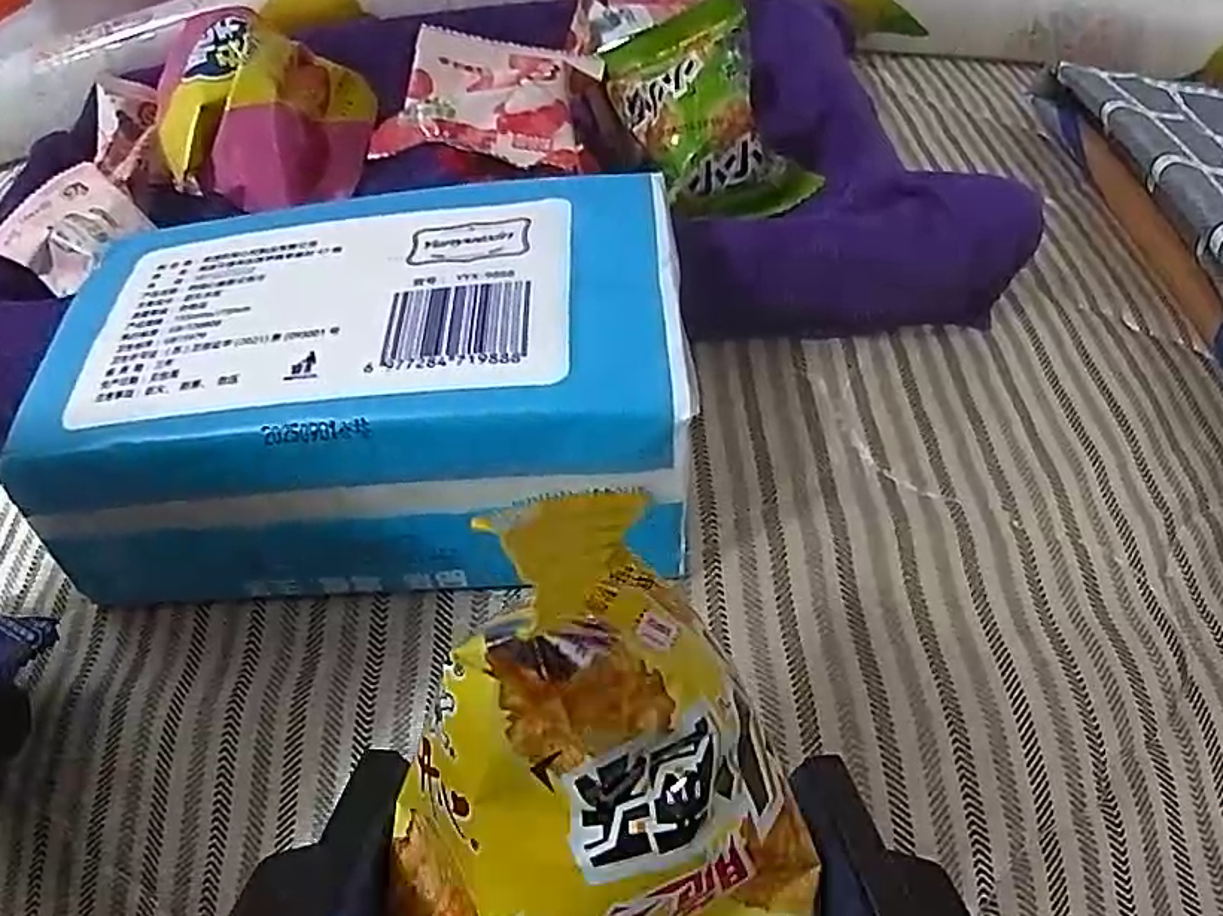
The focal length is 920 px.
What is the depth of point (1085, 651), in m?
0.191
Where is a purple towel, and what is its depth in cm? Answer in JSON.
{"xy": [885, 250], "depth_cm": 23.5}
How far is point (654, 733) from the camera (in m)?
0.092
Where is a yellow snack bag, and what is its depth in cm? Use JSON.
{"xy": [604, 855], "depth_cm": 8.9}
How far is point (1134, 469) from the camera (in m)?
0.224
